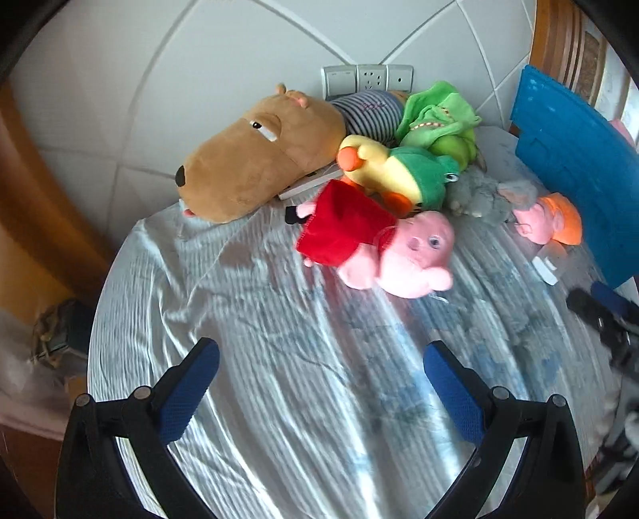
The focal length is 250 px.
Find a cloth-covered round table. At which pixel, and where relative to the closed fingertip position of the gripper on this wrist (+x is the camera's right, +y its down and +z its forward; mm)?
(256, 359), offset (-75, 73, 143)

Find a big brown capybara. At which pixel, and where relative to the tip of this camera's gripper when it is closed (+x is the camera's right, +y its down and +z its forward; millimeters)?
(256, 160), offset (-86, -186, 177)

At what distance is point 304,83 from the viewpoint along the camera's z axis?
405mm

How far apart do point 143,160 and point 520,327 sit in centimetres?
74.2

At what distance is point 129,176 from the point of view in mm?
382

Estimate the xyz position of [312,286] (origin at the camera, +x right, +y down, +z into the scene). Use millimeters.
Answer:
(-9, 21, 320)

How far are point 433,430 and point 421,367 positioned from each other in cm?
8.1

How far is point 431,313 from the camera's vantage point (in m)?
0.289

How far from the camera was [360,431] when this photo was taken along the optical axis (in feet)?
0.734

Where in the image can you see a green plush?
(439,120)

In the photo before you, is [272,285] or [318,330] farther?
[272,285]

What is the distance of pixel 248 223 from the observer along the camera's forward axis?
365 millimetres

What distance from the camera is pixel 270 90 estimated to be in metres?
0.390

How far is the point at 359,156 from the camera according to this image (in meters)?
0.301

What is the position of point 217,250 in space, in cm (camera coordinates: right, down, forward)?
(-15.5, -3.0, 35.5)

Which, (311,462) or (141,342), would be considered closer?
(311,462)

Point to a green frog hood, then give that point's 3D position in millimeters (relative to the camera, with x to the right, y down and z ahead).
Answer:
[395, 172], at (103, -131, 300)

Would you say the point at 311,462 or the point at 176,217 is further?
the point at 176,217

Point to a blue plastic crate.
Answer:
(575,148)

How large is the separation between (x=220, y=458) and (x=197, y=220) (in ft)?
1.221

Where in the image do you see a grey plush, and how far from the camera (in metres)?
(479, 196), 0.327 metres

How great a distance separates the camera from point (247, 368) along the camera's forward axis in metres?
0.268

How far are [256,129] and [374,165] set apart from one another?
0.566ft
